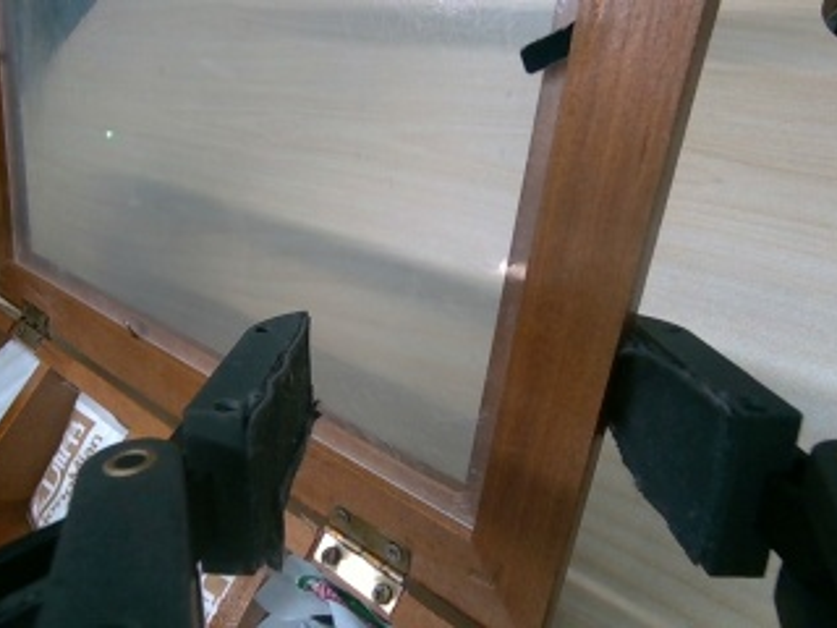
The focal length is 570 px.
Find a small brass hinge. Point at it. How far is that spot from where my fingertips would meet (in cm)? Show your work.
Where the fingertips would meet: pixel (454, 346), depth ≈ 11.2 cm
Small brass hinge: pixel (367, 561), depth ≈ 13.0 cm
Ahead = object depth - fingertip depth = 13.0 - 11.2 = 1.8 cm
Right of the fingertips ≈ -1.8 cm
Down from the fingertips ≈ 5.0 cm
Total distance = √(ahead² + right² + down²) = √(1.8² + (-1.8)² + 5.0²) = 5.6 cm
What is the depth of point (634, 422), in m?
0.079
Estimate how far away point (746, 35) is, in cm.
21.2
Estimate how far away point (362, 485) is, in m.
0.140
